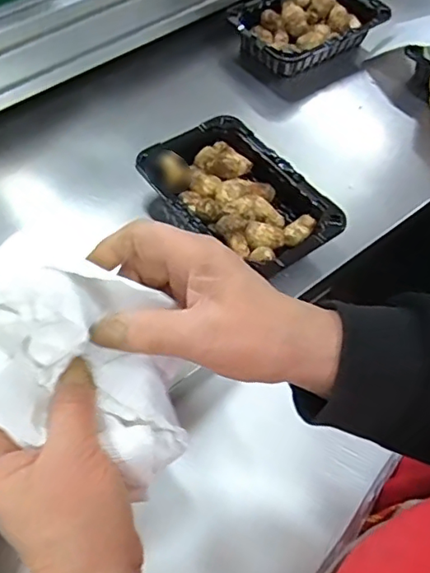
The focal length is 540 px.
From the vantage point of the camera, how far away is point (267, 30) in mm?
687

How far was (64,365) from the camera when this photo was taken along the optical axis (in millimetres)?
288

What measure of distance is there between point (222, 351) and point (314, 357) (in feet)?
0.170

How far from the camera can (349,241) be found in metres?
0.550

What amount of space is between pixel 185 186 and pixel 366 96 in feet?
0.914

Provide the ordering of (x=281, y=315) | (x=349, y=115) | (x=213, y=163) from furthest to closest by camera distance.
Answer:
(x=349, y=115), (x=213, y=163), (x=281, y=315)

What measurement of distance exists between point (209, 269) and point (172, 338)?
1.65 inches

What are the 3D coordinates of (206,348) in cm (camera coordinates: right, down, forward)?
(-0.5, 3.1, 27.5)

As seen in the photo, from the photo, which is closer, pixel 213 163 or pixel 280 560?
pixel 280 560

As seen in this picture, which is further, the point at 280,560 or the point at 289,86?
the point at 289,86

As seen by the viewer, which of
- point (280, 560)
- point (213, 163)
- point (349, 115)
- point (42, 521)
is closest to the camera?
point (42, 521)

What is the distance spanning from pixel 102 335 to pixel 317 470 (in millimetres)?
241

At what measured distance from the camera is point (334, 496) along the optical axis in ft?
1.378

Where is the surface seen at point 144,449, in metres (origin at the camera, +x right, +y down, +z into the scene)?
(-0.037, 0.083, 0.279)

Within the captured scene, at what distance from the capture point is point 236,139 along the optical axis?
1.869ft

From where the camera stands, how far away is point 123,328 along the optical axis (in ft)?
0.909

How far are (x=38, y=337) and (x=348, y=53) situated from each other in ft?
1.968

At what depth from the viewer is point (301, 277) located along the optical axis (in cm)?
52.4

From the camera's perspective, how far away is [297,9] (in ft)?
2.242

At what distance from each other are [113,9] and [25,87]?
0.419 ft

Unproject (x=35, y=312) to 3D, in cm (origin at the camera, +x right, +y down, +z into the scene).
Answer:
(-8.8, 1.2, 26.1)

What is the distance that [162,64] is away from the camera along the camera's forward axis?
0.645 m

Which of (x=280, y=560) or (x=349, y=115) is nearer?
(x=280, y=560)
